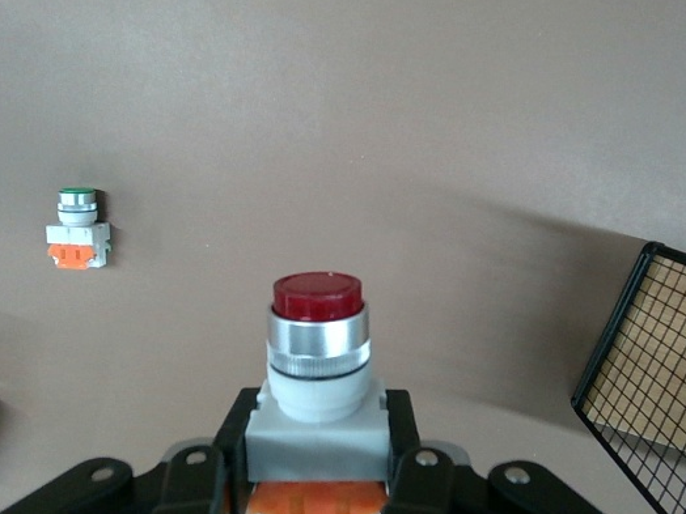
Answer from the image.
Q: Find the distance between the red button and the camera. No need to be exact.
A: 0.13 metres
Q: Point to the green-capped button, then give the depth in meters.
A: (77, 229), 0.40 metres
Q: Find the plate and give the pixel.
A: no plate in view
